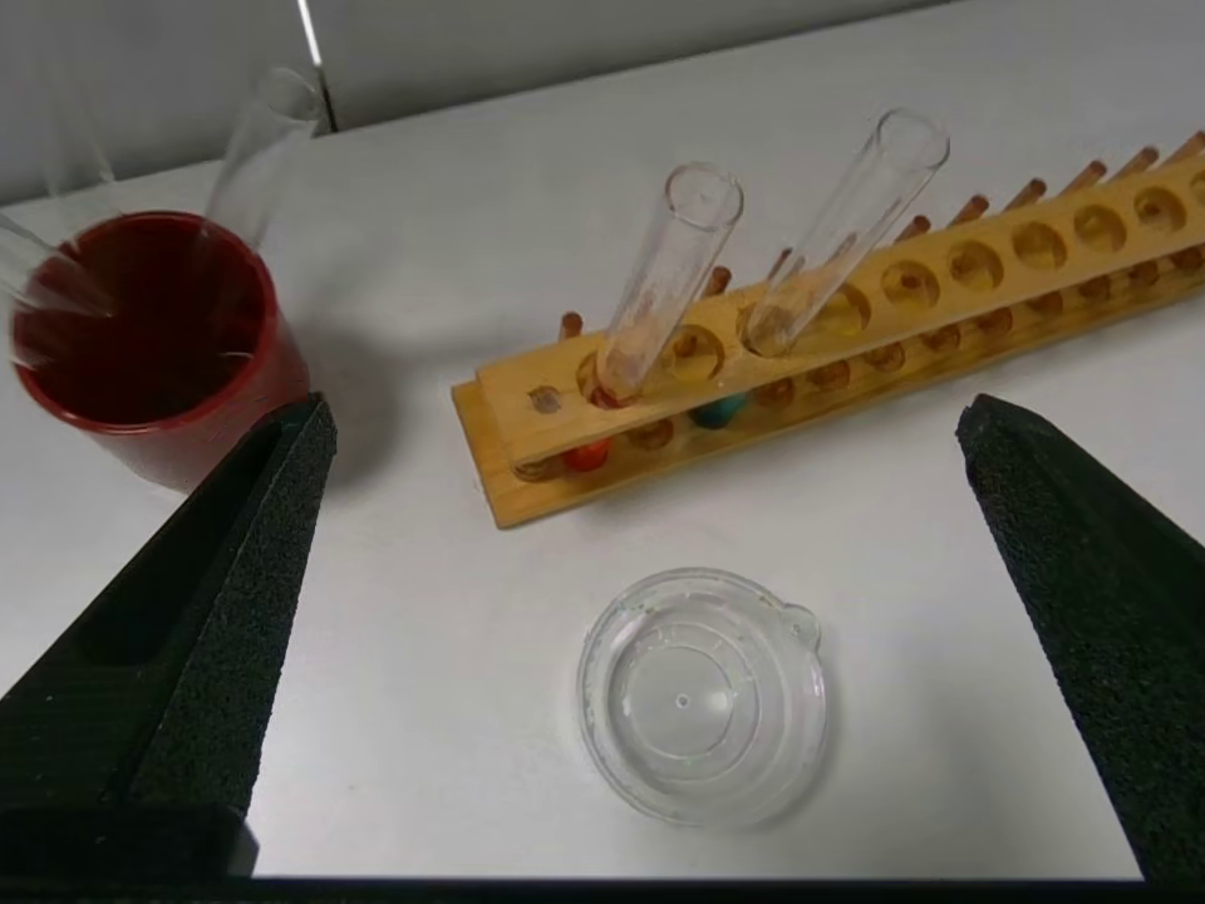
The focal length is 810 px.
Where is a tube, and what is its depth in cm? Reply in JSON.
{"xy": [904, 155], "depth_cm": 18.8}
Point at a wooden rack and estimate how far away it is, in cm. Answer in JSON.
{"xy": [1004, 284], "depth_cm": 30.0}
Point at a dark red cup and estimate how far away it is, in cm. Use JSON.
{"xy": [162, 378], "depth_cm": 31.0}
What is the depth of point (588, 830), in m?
0.303
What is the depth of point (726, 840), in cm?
30.6
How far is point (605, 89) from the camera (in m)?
0.426
